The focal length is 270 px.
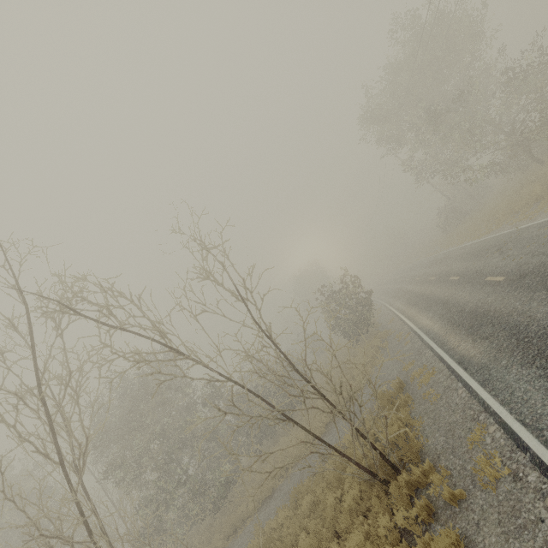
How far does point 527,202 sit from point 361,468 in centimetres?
1835

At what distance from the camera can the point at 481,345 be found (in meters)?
8.34

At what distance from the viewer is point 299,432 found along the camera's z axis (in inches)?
698

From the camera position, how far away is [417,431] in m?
8.06

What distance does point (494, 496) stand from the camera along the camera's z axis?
4.80 m

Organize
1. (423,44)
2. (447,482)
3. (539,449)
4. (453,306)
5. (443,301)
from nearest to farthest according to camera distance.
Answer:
1. (539,449)
2. (447,482)
3. (453,306)
4. (443,301)
5. (423,44)

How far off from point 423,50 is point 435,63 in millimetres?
2103

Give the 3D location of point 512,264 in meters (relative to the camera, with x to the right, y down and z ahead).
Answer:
(9.51, -0.39, 10.92)

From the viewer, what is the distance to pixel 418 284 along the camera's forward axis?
23.2 metres

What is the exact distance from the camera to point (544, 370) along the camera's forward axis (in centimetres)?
570

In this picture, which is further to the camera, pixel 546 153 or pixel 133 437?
pixel 546 153

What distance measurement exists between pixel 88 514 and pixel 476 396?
82.8 ft

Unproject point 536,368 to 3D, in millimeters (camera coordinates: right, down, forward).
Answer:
(5657, 2040, 5906)

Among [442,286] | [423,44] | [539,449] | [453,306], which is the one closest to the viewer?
[539,449]

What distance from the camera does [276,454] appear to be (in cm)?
1859

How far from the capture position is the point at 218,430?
66.1 ft

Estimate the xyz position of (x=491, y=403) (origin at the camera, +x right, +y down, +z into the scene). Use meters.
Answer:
(4.99, 2.98, 6.30)

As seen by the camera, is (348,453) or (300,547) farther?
(348,453)

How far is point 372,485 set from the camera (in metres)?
7.61

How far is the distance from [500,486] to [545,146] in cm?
2828

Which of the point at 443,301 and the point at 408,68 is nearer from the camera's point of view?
the point at 443,301

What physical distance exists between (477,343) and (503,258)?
19.8 ft

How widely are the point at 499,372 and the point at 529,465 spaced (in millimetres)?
2593
